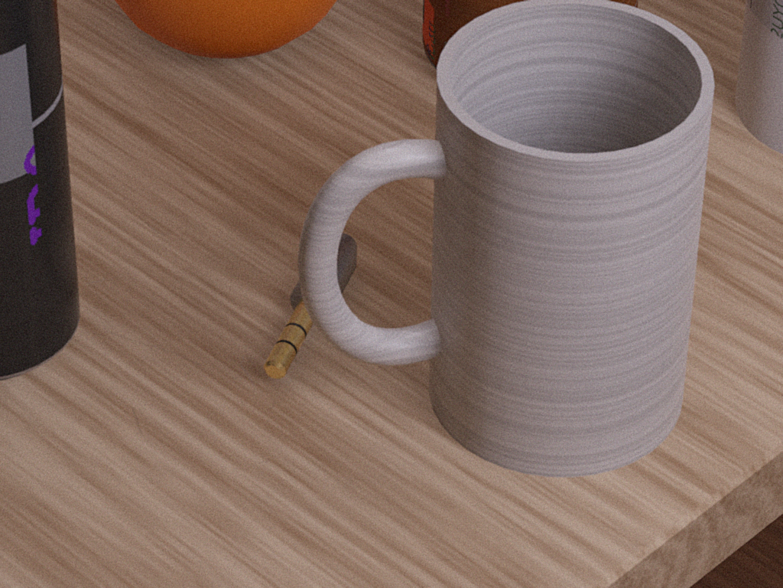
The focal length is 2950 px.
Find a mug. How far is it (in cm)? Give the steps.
Location: (544, 235)
Edges: (308, 211), (698, 250)
Size in the image = sqrt((698 - 308)^2 + (250 - 211)^2) = 392 px
Actual size: about 10.1 cm
Distance = focal length * actual size / size in the image = 2950 * 10.1 / 392 = 76.0 cm
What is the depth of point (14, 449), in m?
0.782
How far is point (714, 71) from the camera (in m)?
0.915
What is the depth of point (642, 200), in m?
0.721
